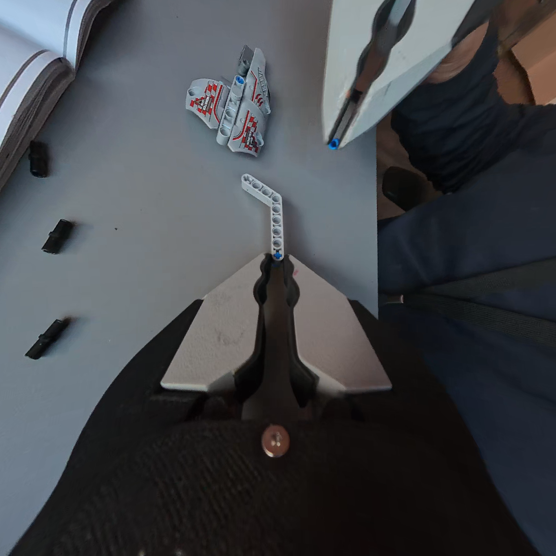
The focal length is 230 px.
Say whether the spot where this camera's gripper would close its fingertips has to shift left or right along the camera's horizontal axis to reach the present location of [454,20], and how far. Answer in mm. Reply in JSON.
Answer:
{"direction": "right", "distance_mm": 82}

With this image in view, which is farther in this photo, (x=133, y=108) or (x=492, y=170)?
(x=492, y=170)

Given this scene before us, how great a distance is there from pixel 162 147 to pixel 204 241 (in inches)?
2.45

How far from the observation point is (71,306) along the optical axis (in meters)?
0.104

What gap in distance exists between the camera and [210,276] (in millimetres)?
137

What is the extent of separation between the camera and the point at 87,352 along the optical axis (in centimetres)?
10.3

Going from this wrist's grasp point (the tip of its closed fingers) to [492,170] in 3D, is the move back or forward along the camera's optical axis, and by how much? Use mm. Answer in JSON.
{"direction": "forward", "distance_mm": 69}

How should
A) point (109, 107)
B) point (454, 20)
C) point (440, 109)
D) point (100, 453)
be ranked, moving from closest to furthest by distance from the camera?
point (100, 453), point (454, 20), point (109, 107), point (440, 109)

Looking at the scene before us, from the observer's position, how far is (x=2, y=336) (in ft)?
0.303

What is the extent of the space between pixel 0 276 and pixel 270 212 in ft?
0.452

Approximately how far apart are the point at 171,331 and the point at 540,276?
9.06 inches

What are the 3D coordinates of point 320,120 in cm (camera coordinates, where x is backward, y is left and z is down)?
(-21.8, -3.9, -14.7)

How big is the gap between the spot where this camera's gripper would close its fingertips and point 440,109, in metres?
0.246

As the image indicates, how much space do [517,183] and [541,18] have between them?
5.623 metres

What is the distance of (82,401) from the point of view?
0.324 ft

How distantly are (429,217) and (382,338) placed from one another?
21.0 cm

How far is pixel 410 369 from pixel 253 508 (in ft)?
0.174

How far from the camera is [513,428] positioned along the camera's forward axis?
147 millimetres

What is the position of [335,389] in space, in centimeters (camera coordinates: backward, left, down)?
(-6.4, -1.6, 3.1)

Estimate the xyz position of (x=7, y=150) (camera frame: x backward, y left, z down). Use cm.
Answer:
(-9.9, 11.5, -5.4)

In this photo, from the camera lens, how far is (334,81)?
0.116m

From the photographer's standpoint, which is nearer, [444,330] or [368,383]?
[368,383]

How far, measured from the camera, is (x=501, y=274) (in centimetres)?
17.4

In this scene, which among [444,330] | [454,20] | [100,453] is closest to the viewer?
[100,453]

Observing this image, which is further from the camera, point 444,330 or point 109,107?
point 444,330

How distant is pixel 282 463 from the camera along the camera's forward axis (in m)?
0.047

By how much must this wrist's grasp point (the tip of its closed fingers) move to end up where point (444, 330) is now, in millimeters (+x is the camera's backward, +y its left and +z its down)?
(-38, -136, 58)
